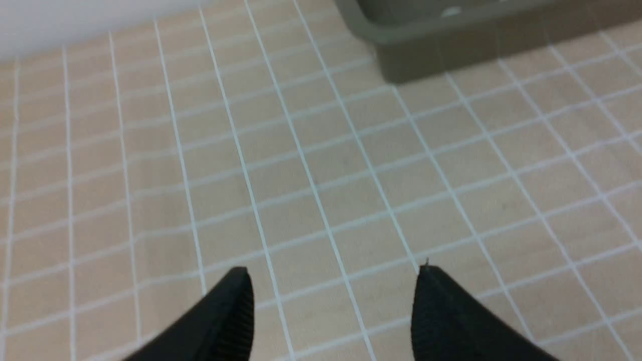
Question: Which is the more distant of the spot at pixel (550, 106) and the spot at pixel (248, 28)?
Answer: The spot at pixel (248, 28).

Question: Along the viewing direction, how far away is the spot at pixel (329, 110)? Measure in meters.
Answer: Approx. 0.384 metres.

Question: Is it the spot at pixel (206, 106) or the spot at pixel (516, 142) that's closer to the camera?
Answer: The spot at pixel (516, 142).

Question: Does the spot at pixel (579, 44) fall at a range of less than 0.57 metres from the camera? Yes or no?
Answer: Yes.

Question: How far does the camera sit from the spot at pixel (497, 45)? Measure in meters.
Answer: Approx. 0.361 metres.

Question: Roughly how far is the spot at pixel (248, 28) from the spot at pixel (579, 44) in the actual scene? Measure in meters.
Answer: Approx. 0.302 metres.

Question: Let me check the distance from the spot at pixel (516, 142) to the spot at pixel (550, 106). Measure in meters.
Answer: Approx. 0.046 metres.

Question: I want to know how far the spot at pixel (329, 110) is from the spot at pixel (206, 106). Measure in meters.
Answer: Approx. 0.110 metres.

